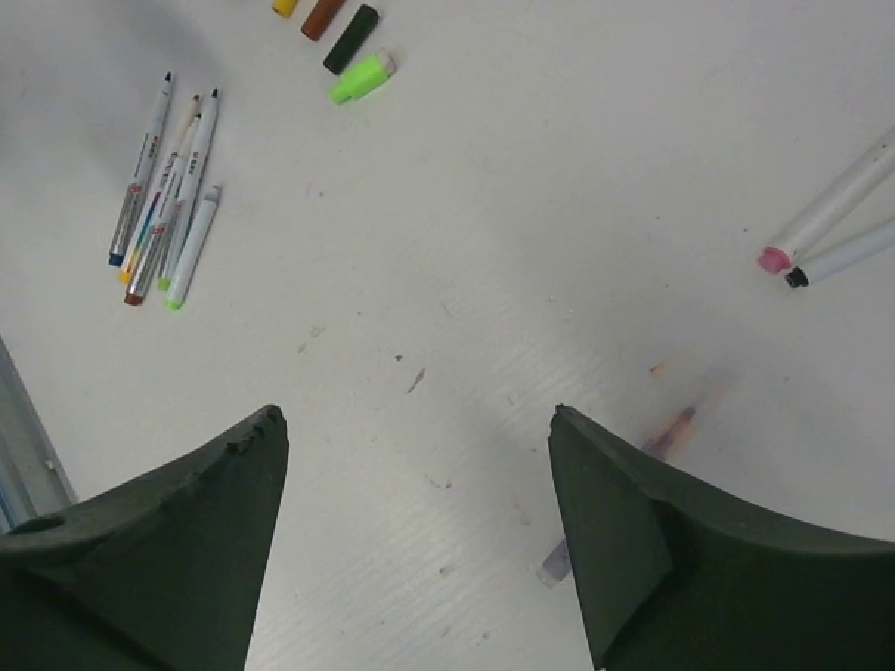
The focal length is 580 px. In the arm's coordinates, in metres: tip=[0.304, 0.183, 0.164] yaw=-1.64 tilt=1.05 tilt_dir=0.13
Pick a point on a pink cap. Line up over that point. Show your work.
Pink cap: pixel (774, 262)
Where the gripper would land: (517, 424)
Gap right in the image ≈ 0.116 m
Gap up in the image ≈ 0.070 m
Image right, in the arm's axes = (cos(yaw), sin(yaw)) = (cos(-1.64), sin(-1.64)) = (-0.069, -0.998)
Image up, in the arm's axes = (-sin(yaw), cos(yaw)) = (0.998, -0.069)
Move = gap right * image right + gap up * image up = 0.116 * (-0.069, -0.998) + 0.070 * (0.998, -0.069) = (0.062, -0.121) m
Goal = tip + move = (0.304, 0.183) + (0.062, -0.121) = (0.366, 0.062) m
Distance to move = sqrt(0.062^2 + (-0.121)^2) = 0.136 m
Already lined up (within 0.02 m)? 0.136 >= 0.02, so no
